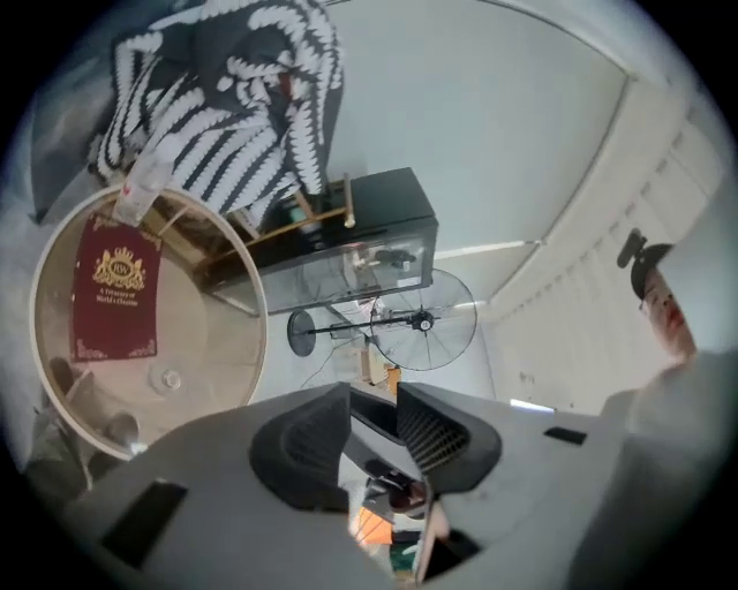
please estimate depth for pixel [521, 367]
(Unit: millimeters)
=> 2296
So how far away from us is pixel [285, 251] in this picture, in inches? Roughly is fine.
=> 22
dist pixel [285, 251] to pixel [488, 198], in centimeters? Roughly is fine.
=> 139
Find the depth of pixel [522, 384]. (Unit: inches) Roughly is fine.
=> 88
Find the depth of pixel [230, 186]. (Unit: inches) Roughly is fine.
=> 13
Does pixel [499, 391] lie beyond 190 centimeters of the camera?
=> Yes
